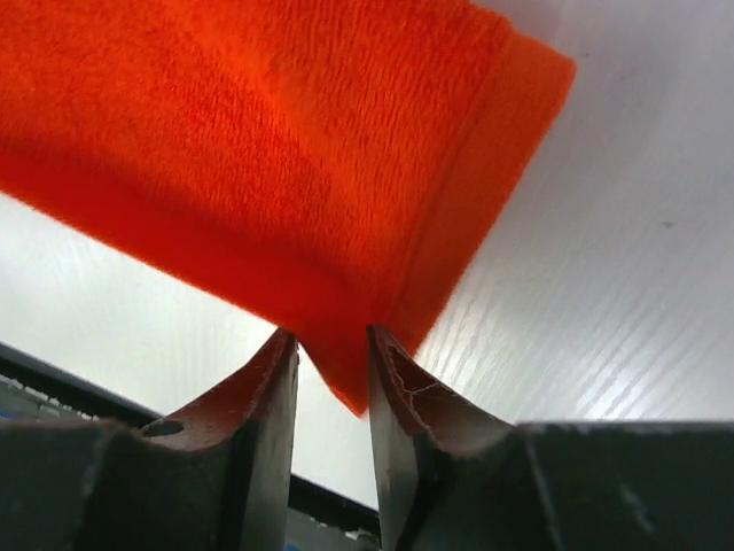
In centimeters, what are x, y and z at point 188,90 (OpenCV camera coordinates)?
(-5.0, -5.1, 13.4)

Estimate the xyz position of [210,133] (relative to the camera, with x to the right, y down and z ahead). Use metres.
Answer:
(-0.045, -0.041, 0.140)

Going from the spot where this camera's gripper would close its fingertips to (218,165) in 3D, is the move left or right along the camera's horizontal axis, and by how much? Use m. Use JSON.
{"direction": "left", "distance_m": 0.033}

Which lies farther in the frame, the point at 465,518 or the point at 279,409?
the point at 279,409

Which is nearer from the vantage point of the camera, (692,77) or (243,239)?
(692,77)

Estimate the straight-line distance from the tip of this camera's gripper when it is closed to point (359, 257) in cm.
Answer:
2.4

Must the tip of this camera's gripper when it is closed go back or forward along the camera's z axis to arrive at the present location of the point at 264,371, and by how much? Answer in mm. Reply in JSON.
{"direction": "back", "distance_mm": 47}

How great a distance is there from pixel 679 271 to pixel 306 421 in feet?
0.53

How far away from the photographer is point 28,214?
0.20 metres

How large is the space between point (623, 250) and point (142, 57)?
13.7 centimetres

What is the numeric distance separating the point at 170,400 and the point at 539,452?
0.26 m

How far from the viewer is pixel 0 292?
0.819ft

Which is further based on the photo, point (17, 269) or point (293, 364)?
point (17, 269)

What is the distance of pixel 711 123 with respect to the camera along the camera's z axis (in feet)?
0.35

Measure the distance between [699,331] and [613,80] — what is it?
0.07 meters

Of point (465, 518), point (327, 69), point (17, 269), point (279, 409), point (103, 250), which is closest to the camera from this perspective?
point (465, 518)

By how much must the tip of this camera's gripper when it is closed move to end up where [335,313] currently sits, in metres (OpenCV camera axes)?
(0.001, -0.005, 0.013)

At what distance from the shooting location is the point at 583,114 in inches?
4.41

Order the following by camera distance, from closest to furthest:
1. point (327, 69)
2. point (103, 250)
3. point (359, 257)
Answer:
point (327, 69) < point (359, 257) < point (103, 250)

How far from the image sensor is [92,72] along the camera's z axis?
0.454ft

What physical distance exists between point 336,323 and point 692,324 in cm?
10.0

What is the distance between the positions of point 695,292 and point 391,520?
0.322 feet

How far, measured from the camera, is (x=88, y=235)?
0.589 ft

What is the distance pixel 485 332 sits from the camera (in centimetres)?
16.1

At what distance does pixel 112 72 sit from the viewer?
137mm

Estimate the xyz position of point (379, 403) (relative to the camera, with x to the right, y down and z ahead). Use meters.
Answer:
(0.002, 0.027, 0.107)

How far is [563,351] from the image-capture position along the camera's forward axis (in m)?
0.15
